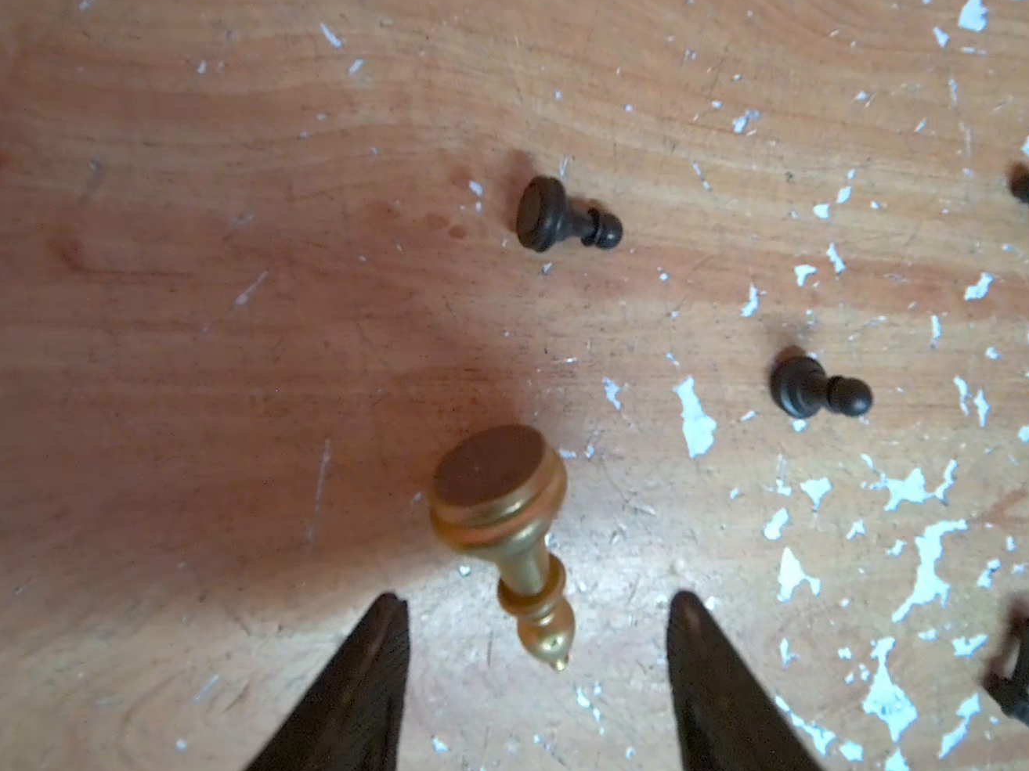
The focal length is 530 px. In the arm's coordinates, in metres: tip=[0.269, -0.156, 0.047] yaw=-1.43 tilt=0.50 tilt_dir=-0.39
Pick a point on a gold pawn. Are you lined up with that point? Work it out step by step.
Gold pawn: at (496, 497)
Going straight down, the gripper lands at: (516, 578)
Error right in the picture ≈ -0.005 m
Error up in the picture ≈ 0.019 m
Picture right, in the arm's axes = (cos(yaw), sin(yaw)) = (cos(-1.43), sin(-1.43)) = (0.140, -0.990)
Picture up, in the arm's axes = (-sin(yaw), cos(yaw)) = (0.990, 0.140)
Move = error right × picture right + error up × picture up = -0.005 × (0.140, -0.990) + 0.019 × (0.990, 0.140) = (0.018, 0.008) m
New position = tip + move = (0.269, -0.156) + (0.018, 0.008) = (0.287, -0.148) m
Length of the move = √(0.018² + 0.008²) = 0.01970 m
Lined up (within 0.02 m)? 0.01970 < 0.02, so yes
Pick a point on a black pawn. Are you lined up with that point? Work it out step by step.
Black pawn: at (549, 220)
Going straight down, the gripper lands at: (516, 578)
Error right in the picture ≈ 0.009 m
Error up in the picture ≈ 0.069 m
Picture right, in the arm's axes = (cos(yaw), sin(yaw)) = (cos(-1.43), sin(-1.43)) = (0.140, -0.990)
Picture up, in the arm's axes = (-sin(yaw), cos(yaw)) = (0.990, 0.140)
Move = error right × picture right + error up × picture up = 0.009 × (0.140, -0.990) + 0.069 × (0.990, 0.140) = (0.070, 0.001) m
New position = tip + move = (0.269, -0.156) + (0.070, 0.001) = (0.339, -0.155) m
Length of the move = √(0.070² + 0.001²) = 0.070 m
Lined up (within 0.02 m)? 0.070 ≥ 0.02, so no
